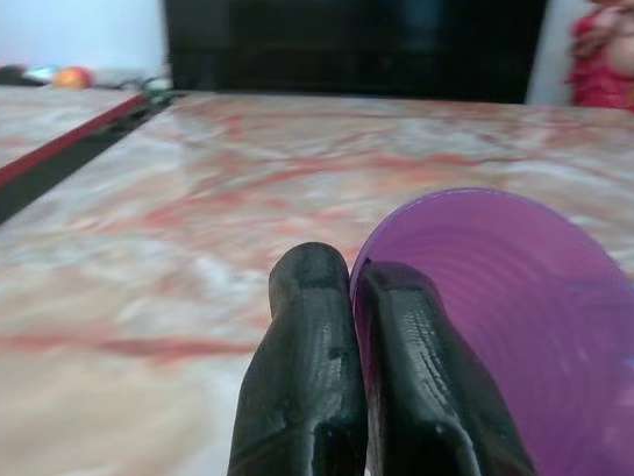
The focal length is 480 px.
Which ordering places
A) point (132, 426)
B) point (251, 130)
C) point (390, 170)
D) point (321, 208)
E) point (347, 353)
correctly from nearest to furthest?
1. point (347, 353)
2. point (132, 426)
3. point (321, 208)
4. point (390, 170)
5. point (251, 130)

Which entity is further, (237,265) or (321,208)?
(321,208)

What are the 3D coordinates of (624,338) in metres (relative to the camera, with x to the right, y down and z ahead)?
(0.068, 0.022, 0.106)

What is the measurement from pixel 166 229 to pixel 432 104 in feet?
2.215

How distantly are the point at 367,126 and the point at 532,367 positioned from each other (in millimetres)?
705

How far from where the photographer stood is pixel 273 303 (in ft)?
0.291

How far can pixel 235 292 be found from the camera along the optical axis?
0.355m

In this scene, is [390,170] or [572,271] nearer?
[572,271]

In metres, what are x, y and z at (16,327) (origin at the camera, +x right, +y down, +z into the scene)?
(-0.203, 0.061, 0.315)

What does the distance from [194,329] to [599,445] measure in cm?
25.7

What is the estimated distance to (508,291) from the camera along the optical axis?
125mm

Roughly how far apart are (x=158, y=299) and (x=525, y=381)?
0.279 meters

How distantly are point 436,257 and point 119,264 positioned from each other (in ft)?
1.064

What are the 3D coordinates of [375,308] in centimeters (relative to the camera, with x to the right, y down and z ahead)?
(1.0, 1.2, 7.7)

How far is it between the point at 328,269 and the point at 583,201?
1.717 feet

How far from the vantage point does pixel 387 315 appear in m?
0.073

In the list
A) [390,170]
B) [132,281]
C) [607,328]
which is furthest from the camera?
[390,170]

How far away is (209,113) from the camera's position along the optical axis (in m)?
0.843

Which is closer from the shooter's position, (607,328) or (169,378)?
(607,328)

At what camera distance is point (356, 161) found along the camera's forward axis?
2.033 ft

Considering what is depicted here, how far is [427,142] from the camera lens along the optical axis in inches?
28.00

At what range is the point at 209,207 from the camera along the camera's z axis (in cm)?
48.5

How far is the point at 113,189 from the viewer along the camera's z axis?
0.521 meters
